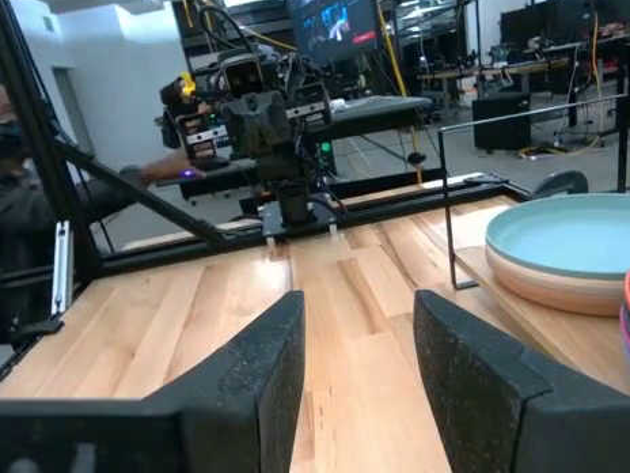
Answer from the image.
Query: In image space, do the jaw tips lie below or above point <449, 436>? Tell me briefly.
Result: The jaw tips appear above point <449, 436> in the picture.
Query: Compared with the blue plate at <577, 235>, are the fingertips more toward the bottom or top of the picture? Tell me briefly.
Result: The fingertips are closer to the bottom edge than the blue plate at <577, 235>.
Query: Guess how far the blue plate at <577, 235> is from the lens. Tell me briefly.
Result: Approximately 16 inches.
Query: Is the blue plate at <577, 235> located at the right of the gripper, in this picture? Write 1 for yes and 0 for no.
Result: 1
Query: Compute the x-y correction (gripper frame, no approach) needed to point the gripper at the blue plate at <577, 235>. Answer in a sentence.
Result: It's 9 inches right and 4 inches down.
